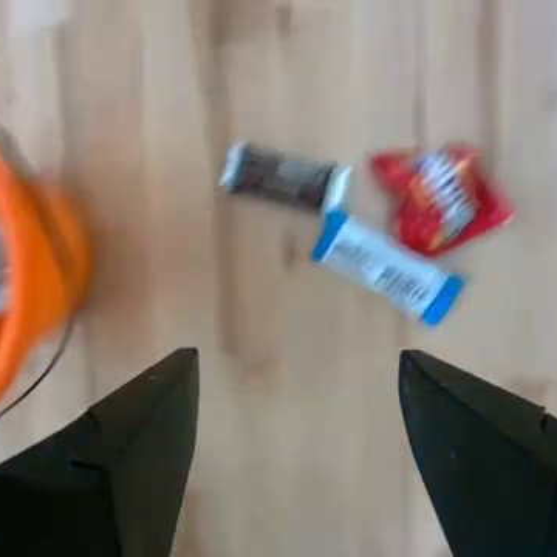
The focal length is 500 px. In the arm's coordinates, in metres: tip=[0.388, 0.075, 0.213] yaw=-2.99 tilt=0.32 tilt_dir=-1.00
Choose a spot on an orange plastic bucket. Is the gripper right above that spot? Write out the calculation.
Orange plastic bucket: pixel (50, 248)
Spot straight below the gripper: (317, 294)
Offset right in the picture ≈ -0.122 m
Offset up in the picture ≈ 0.029 m
Picture right, in the arm's axes = (cos(yaw), sin(yaw)) = (cos(-2.99), sin(-2.99)) = (-0.989, -0.151)
Picture up, in the arm's axes = (-sin(yaw), cos(yaw)) = (0.151, -0.989)
Move = offset right * picture right + offset up * picture up = -0.122 * (-0.989, -0.151) + 0.029 * (0.151, -0.989) = (0.125, -0.010) m
Target = tip + move = (0.388, 0.075) + (0.125, -0.010) = (0.513, 0.065) m
Length of the move = sqrt(0.125^2 + (-0.010)^2) = 0.125 m
Lined up (within 0.02 m)? 0.125 >= 0.02, so no
